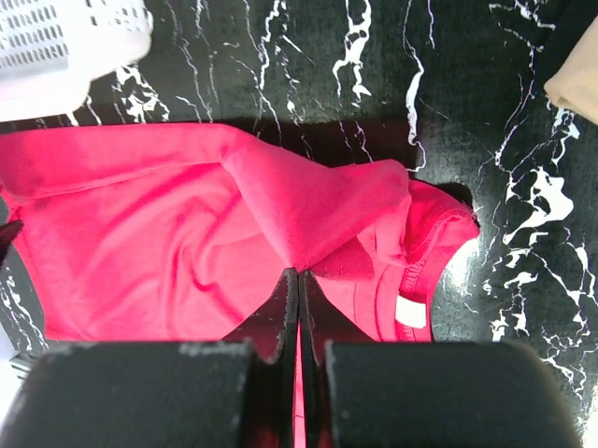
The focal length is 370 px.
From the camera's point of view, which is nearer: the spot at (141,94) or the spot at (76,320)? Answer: spot at (141,94)
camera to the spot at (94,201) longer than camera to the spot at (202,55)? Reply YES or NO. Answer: YES.
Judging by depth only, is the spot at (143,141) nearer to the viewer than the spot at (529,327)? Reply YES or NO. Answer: NO.
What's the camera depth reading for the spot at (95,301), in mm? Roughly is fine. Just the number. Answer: 520
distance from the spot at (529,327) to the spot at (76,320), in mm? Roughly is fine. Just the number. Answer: 598
